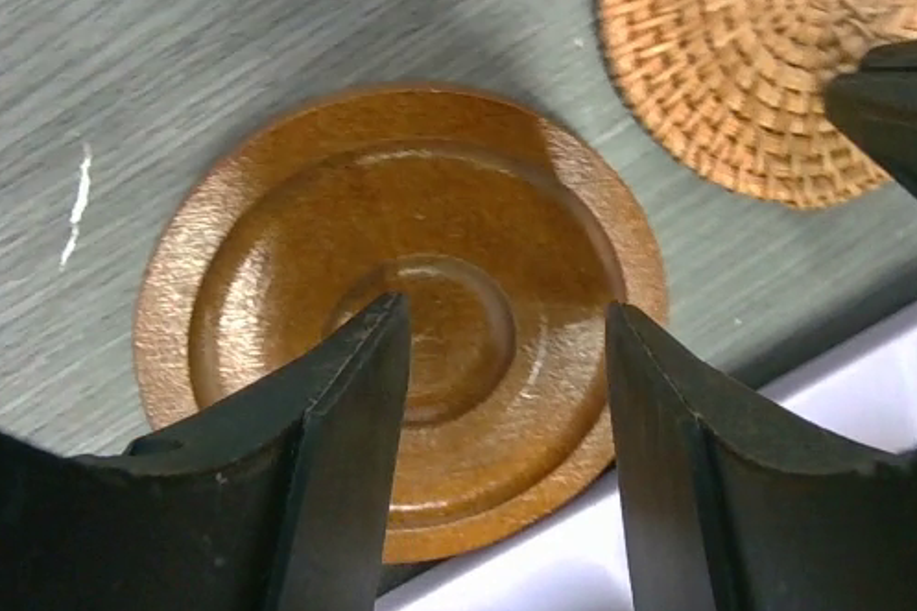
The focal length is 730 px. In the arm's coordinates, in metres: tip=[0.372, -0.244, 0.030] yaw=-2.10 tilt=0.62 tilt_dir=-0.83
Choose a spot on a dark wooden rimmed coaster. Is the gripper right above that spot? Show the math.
Dark wooden rimmed coaster: at (404, 264)
Where the gripper would land: (499, 304)
Gap right in the picture ~ -0.020 m
Gap up in the picture ~ 0.010 m
Picture right, in the arm's axes = (cos(yaw), sin(yaw)) = (cos(-2.10), sin(-2.10)) = (-0.505, -0.863)
Picture up, in the arm's axes = (-sin(yaw), cos(yaw)) = (0.863, -0.505)
Move = gap right * picture right + gap up * picture up = -0.020 * (-0.505, -0.863) + 0.010 * (0.863, -0.505) = (0.019, 0.012) m
Target = tip + move = (0.372, -0.244) + (0.019, 0.012) = (0.391, -0.232) m
Length of the move = sqrt(0.019**2 + 0.012**2) = 0.022 m
Lined up (within 0.02 m)? 0.022 >= 0.02, so no
